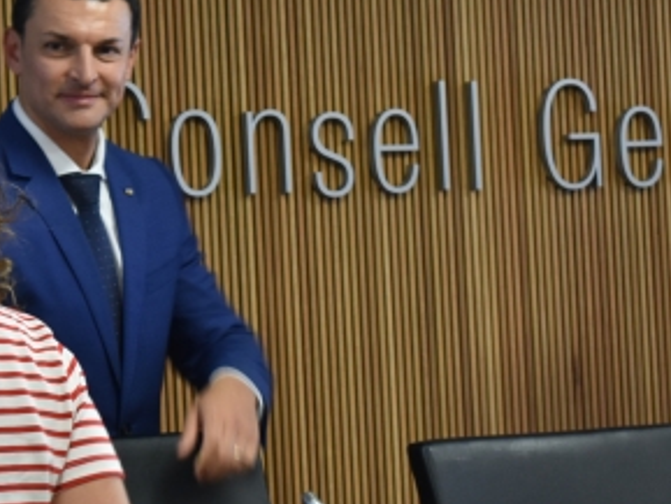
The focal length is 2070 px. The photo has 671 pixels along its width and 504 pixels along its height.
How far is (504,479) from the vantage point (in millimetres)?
3473

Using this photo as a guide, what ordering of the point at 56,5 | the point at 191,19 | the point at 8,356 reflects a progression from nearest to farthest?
the point at 8,356 → the point at 56,5 → the point at 191,19

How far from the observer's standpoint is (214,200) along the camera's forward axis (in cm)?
500

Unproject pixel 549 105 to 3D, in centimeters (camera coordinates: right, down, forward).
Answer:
(54, -37, 535)

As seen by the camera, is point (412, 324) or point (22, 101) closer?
point (22, 101)

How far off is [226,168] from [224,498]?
189 centimetres

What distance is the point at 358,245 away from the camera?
5164mm

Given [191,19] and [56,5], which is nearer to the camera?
[56,5]

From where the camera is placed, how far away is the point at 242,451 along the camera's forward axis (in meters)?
3.14

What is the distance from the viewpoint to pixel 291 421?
5.05 metres

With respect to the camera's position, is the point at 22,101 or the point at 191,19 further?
the point at 191,19

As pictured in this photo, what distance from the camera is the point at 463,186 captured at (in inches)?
208

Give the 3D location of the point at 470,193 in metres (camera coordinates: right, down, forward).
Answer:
(0.34, -0.15, 5.29)

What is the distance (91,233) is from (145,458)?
48 cm

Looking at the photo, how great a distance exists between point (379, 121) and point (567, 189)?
0.55 metres

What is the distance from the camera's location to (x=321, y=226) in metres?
5.13

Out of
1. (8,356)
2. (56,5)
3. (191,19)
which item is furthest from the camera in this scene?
(191,19)

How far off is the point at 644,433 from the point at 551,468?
0.81 ft

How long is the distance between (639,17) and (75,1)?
236cm

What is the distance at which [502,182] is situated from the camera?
5.33 meters

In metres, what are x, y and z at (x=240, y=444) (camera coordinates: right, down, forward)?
(-0.14, 0.29, 3.14)

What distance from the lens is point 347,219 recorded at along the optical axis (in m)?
5.16

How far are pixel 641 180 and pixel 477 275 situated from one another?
1.75 ft
